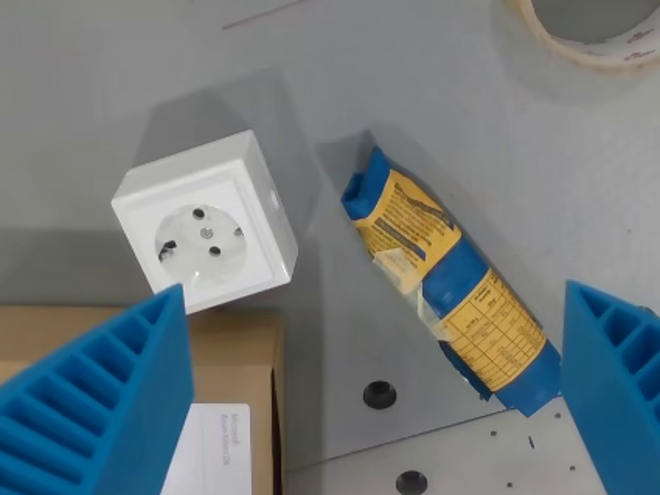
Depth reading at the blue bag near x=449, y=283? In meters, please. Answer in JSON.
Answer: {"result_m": 0.443}
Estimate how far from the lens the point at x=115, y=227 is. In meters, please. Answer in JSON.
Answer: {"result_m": 0.462}
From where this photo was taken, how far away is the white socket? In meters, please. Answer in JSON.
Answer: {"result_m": 0.427}
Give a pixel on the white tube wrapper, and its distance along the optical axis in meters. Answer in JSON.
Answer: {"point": null, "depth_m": null}
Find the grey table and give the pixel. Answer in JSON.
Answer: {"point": [58, 89]}
